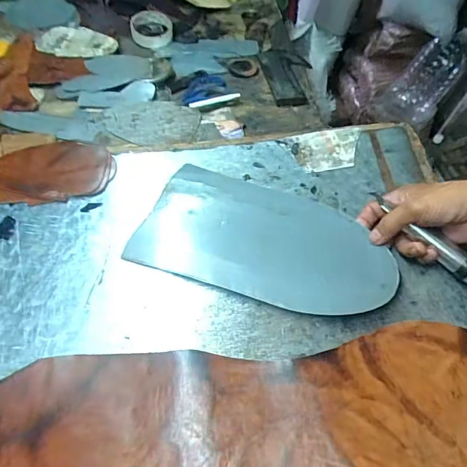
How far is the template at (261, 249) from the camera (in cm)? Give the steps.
Edges: (151, 210), (398, 287)
Actual span ≈ 31.5 cm
Span in pixels = √((398 − 151)² + (287 − 210)²) = 259 px
Focal length ≈ 400 px
Depth = focal length × actual span / span in pixels = 400 × 31.5 / 259 = 48.6 cm
